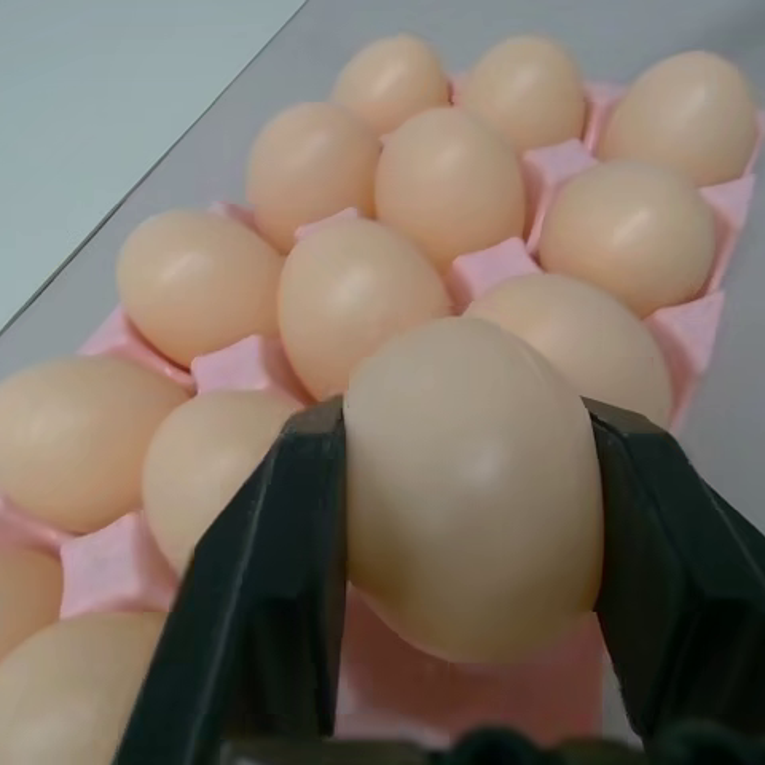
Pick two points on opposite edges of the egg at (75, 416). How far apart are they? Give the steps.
Actual size ≈ 3.5 cm
Edge pixels: (33, 514), (102, 358)
Size in the image = √((102 - 33)² + (514 - 358)²) = 171 px
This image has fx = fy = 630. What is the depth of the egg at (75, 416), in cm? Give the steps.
Depth = focal length × actual size / size in the image = 630 × 3.5 / 171 = 12.9 cm
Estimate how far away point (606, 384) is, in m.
0.101
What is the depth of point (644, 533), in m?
0.069
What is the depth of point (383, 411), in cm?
8.4
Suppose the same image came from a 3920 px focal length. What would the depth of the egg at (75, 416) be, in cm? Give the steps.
Depth = focal length × actual size / size in the image = 3920 × 3.5 / 171 = 80.2 cm
